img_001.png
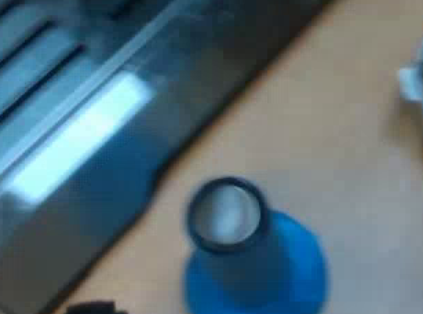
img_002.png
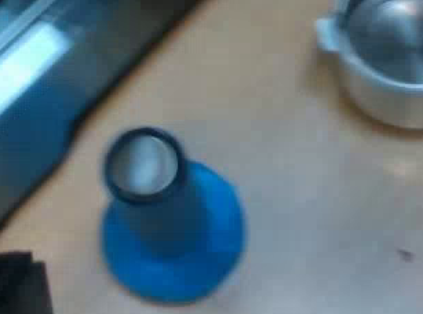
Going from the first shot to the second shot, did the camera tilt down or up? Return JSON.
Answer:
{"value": "down"}
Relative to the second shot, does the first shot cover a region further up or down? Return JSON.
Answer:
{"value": "up"}
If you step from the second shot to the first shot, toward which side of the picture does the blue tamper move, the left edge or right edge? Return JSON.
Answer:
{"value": "right edge"}
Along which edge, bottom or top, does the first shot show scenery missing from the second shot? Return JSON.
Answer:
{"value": "top"}
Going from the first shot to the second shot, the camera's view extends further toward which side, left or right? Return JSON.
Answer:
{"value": "right"}
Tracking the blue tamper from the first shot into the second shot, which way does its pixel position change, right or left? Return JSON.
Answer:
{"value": "left"}
